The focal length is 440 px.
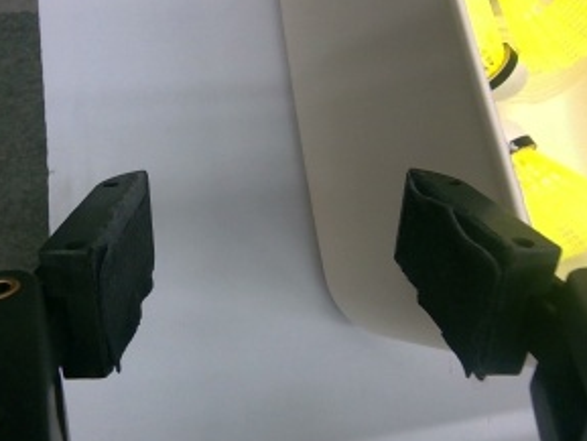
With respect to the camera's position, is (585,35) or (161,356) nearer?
(161,356)

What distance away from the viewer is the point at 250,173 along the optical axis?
9.17 inches

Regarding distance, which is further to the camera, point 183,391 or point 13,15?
point 13,15

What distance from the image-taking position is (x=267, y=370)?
0.702 ft

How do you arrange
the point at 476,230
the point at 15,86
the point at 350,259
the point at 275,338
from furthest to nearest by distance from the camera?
the point at 15,86 → the point at 275,338 → the point at 350,259 → the point at 476,230

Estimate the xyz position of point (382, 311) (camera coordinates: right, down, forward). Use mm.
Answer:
(36, 37, 185)

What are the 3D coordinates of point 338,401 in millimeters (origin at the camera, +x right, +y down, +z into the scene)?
(21, 89, 219)

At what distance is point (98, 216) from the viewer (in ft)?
0.27

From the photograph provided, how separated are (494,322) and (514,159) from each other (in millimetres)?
178

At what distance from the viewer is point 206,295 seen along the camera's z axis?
0.705 feet

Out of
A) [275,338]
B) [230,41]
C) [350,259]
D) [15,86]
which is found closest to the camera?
[350,259]

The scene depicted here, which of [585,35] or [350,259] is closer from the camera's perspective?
[350,259]

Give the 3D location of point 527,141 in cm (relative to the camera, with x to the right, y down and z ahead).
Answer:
(11.8, -4.0, 23.8)

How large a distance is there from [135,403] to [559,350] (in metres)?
0.18

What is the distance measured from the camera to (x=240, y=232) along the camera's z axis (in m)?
0.23

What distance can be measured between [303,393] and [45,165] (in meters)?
0.79

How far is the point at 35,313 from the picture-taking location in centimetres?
6.3

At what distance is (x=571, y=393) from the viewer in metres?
0.07

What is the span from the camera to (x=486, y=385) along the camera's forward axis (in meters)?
0.24

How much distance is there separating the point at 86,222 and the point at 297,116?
0.17 m

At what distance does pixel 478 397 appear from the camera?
0.777ft

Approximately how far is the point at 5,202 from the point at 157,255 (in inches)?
29.12

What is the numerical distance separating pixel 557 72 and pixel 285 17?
0.16 meters
